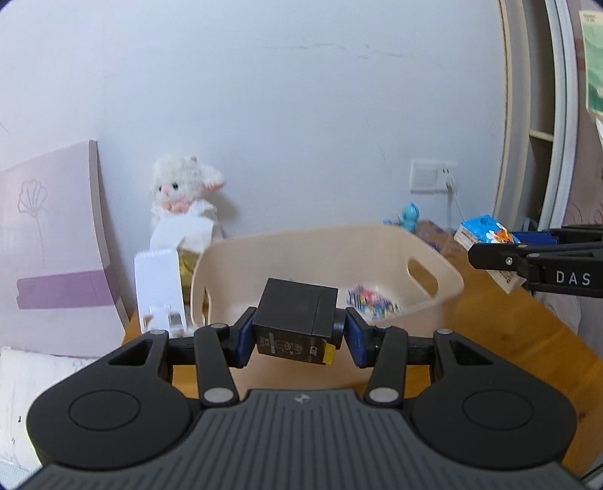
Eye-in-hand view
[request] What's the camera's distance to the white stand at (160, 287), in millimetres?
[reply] 338 millimetres
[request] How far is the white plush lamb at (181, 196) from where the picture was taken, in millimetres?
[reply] 498 millimetres
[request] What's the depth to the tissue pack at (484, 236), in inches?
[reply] 7.1 inches
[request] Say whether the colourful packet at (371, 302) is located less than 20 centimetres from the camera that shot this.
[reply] no
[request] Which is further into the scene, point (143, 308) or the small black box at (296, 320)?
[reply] point (143, 308)
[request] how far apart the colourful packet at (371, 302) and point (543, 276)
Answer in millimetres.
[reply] 307 millimetres
